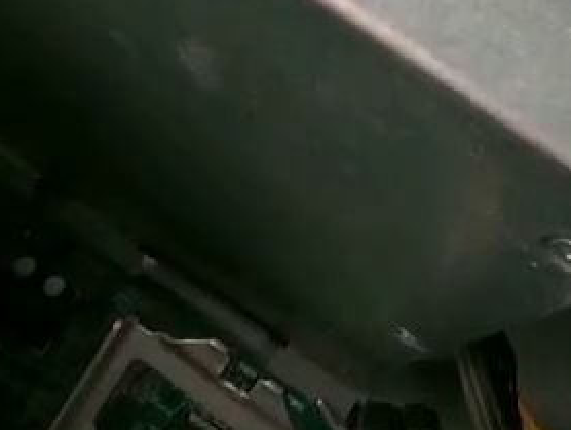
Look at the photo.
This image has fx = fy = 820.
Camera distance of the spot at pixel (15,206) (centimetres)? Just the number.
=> 20
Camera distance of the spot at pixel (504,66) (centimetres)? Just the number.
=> 6
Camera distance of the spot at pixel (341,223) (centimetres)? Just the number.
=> 10
